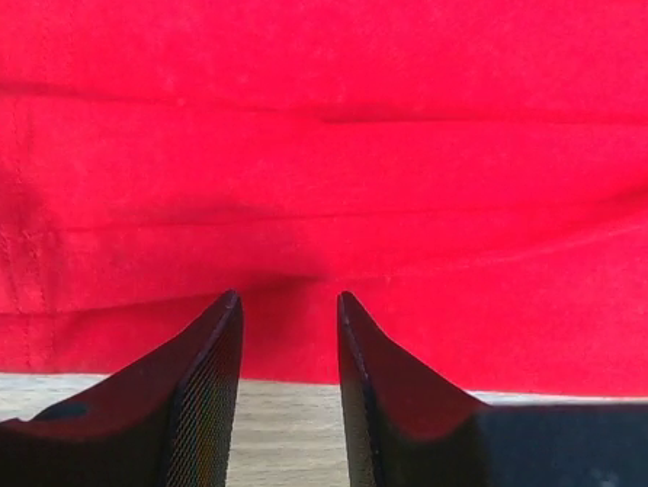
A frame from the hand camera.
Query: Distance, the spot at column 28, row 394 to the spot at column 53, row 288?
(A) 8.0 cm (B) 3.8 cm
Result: B
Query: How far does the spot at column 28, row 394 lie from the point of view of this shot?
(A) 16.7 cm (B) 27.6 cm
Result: A
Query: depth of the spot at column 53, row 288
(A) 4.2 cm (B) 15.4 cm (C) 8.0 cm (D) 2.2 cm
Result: B
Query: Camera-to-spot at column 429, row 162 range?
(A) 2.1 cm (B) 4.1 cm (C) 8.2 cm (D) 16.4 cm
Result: D
